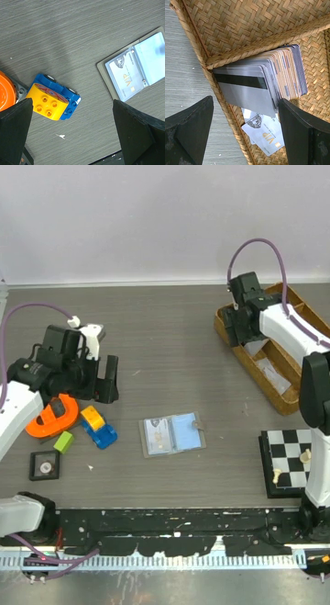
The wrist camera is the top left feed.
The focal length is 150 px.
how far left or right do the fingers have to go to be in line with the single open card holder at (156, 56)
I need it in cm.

My estimate is 17.2 centimeters to the right.

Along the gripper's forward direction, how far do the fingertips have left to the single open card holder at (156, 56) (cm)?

Approximately 15.5 centimeters.

